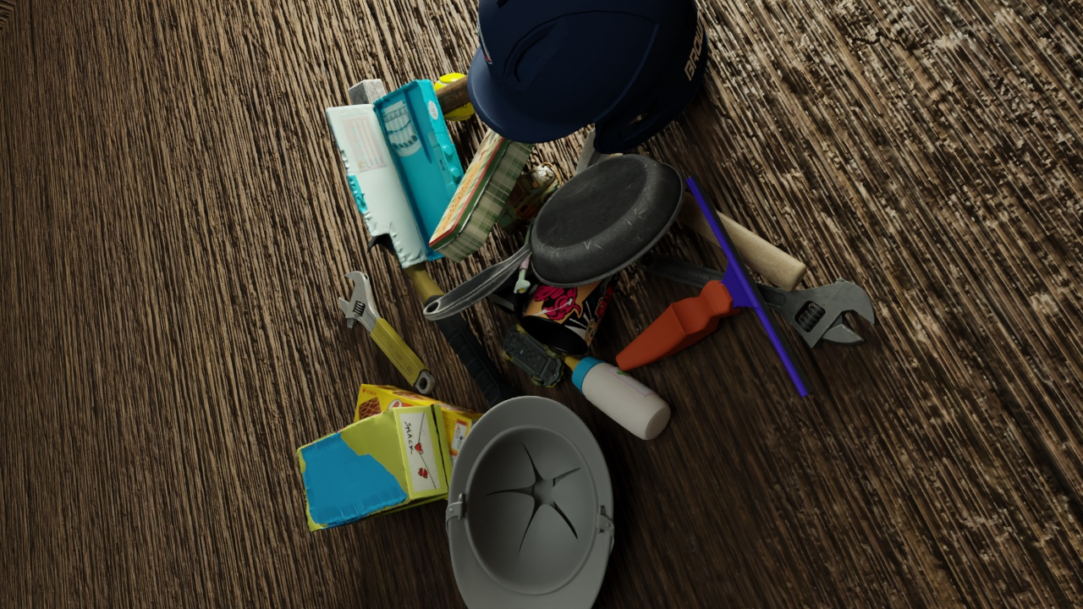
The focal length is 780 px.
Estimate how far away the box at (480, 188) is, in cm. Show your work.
Edges: (511, 140), (448, 258)
Actual span ≈ 16.6 cm
Span in pixels = √((511 - 448)² + (258 - 140)²) = 134 px
Distance from the camera = focal length · actual span / span in pixels = 780 · 16.6 / 134 = 96.6 cm
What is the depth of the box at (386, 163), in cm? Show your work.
Edges: (381, 87), (437, 259)
Actual span ≈ 23.4 cm
Span in pixels = √((437 - 381)² + (259 - 87)²) = 181 px
Distance from the camera = focal length · actual span / span in pixels = 780 · 23.4 / 181 = 100.8 cm
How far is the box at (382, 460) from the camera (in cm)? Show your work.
Edges: (302, 484), (446, 445)
Actual span ≈ 19.3 cm
Span in pixels = √((446 - 302)² + (484 - 445)²) = 149 px
Distance from the camera = focal length · actual span / span in pixels = 780 · 19.3 / 149 = 101.0 cm
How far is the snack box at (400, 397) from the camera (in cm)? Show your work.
Edges: (359, 389), (461, 445)
Actual span ≈ 15.8 cm
Span in pixels = √((461 - 359)² + (445 - 389)²) = 116 px
Distance from the camera = focal length · actual span / span in pixels = 780 · 15.8 / 116 = 106.2 cm
